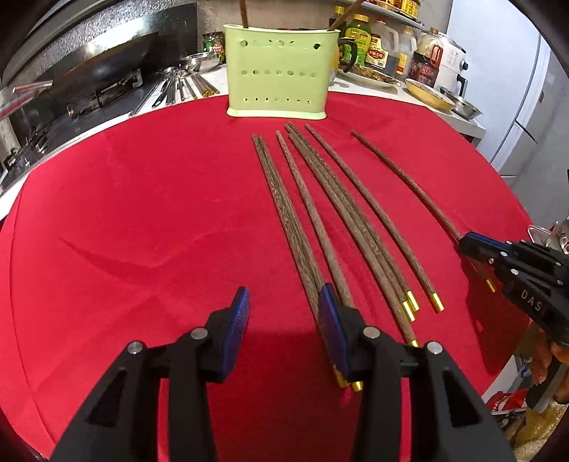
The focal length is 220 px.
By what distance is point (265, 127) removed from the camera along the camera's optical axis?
0.248 metres

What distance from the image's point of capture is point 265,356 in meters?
0.113

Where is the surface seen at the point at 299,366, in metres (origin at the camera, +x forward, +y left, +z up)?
(0.110, -0.009, -0.072)

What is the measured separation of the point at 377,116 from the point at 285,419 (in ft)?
1.345

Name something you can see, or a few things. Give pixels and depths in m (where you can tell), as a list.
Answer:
- green perforated utensil holder [279,71]: 0.213 m
- dark wok [107,60]
- red cloth [142,213]: 0.162 m

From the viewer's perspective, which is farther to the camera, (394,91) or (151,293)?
(394,91)

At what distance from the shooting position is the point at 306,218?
0.554 ft

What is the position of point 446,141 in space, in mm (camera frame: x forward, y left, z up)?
(300, -309, 186)

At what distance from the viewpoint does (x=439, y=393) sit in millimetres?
42

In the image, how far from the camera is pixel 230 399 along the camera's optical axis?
0.316 ft

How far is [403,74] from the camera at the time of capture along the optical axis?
0.579 m

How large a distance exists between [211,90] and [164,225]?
0.334 m

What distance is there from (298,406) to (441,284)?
141mm

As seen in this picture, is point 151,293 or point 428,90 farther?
point 428,90

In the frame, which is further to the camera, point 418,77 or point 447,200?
point 418,77

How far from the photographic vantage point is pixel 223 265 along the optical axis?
14.3 cm

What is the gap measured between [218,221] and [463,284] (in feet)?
0.712

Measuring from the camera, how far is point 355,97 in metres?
0.352
